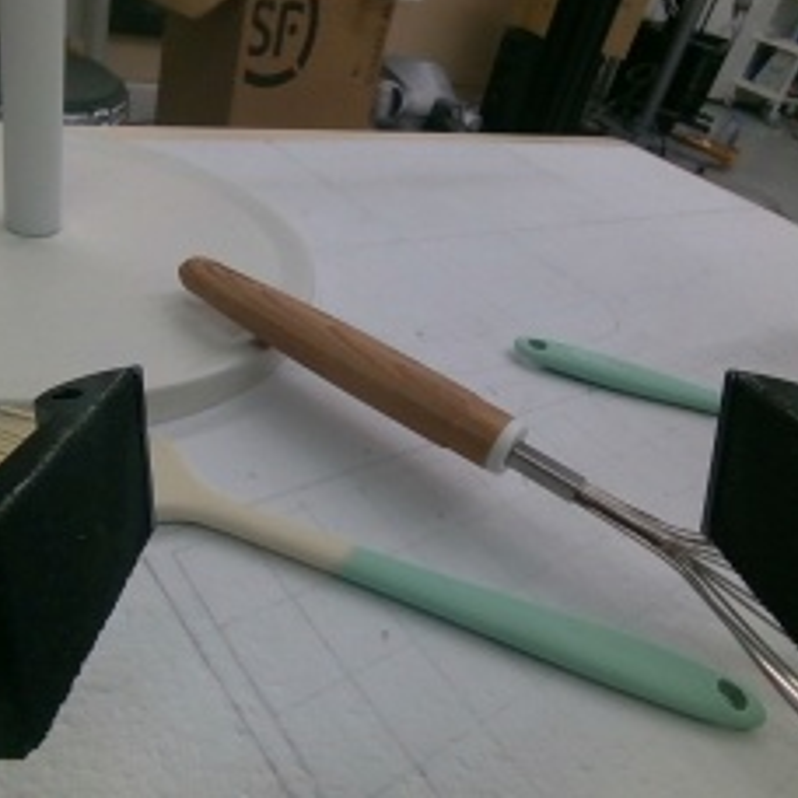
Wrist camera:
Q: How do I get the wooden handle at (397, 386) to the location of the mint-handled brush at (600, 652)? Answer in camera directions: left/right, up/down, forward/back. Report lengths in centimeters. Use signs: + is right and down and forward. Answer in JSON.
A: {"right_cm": 4.7, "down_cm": 6.4, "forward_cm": -3.0}
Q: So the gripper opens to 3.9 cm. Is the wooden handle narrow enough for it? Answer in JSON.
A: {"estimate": true}
